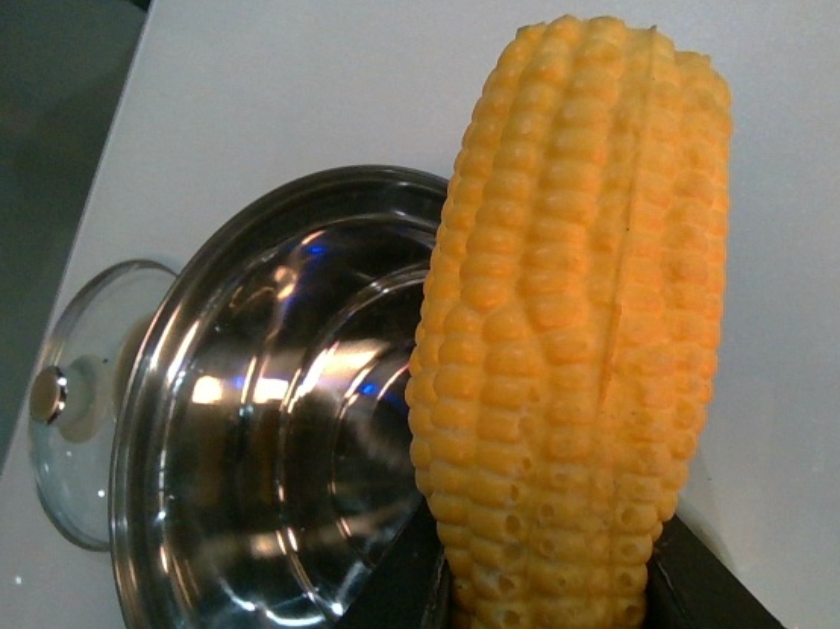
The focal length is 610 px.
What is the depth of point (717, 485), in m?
0.288
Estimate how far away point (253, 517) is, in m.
0.328
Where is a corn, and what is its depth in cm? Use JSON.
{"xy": [569, 356], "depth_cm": 7.0}
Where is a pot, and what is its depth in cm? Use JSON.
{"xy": [167, 614], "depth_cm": 27.7}
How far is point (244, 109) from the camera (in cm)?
47.2
